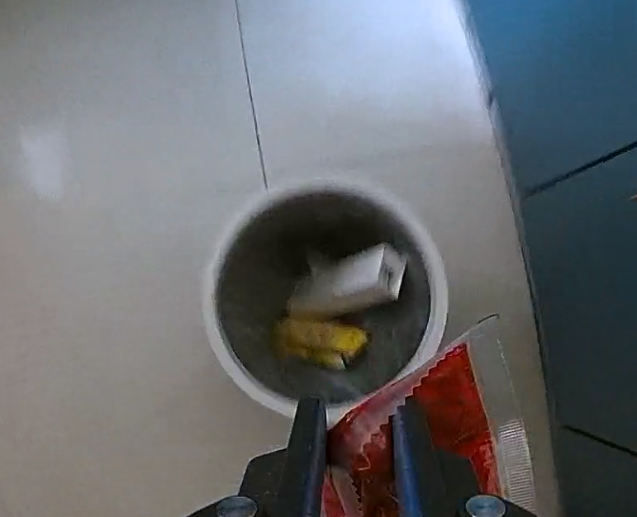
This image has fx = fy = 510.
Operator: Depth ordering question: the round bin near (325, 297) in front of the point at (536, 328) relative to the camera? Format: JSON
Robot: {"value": true}
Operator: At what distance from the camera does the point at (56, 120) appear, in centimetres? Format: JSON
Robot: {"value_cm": 74.4}
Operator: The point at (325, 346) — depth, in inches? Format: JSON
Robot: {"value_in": 24.2}
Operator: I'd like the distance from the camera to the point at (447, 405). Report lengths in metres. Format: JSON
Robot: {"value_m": 0.115}
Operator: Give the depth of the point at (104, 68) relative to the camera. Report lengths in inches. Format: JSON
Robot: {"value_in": 29.8}
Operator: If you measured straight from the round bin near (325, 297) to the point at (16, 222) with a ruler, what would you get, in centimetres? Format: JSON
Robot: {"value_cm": 54.0}
